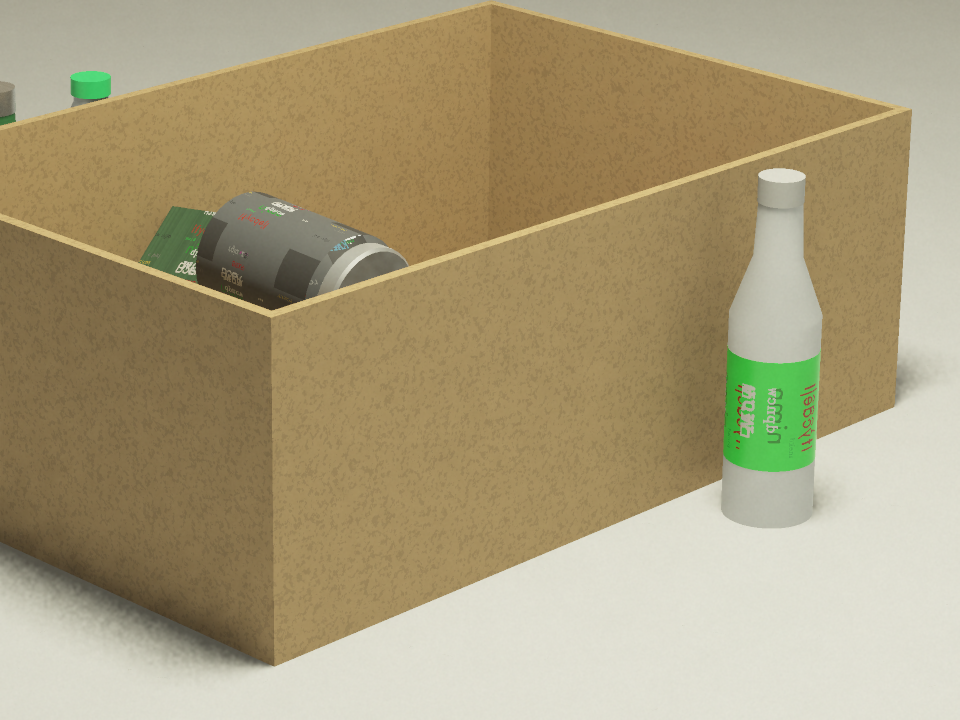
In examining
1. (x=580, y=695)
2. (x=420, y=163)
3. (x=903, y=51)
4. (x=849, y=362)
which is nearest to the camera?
(x=580, y=695)

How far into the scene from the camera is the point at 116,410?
82.43 inches

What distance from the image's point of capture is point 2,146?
7.574ft

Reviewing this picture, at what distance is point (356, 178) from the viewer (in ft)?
8.42

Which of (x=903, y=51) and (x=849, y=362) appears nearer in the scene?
(x=849, y=362)

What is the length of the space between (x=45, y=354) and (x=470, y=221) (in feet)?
2.00

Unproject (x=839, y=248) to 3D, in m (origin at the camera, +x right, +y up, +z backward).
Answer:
(0.245, 0.076, -2.357)

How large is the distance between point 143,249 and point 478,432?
0.40 meters

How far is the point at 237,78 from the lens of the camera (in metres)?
2.45

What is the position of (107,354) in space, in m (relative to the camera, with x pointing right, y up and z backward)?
(-0.225, 0.003, -2.086)

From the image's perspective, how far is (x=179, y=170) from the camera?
95.75 inches

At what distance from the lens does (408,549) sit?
2.11 meters

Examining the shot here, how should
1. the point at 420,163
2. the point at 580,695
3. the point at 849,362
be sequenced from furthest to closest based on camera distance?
the point at 420,163 → the point at 849,362 → the point at 580,695

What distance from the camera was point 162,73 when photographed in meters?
3.23

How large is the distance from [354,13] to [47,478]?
135.0cm

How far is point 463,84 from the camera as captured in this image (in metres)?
2.62

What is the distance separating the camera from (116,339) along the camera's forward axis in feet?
6.81

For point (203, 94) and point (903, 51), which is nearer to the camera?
point (203, 94)

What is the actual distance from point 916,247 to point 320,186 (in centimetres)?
52.9

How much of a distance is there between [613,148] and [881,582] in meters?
0.52

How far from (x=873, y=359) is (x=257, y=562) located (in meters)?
0.57

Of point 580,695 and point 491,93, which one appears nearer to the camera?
point 580,695

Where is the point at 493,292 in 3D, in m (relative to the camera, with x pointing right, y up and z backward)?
(0.008, 0.041, -2.106)
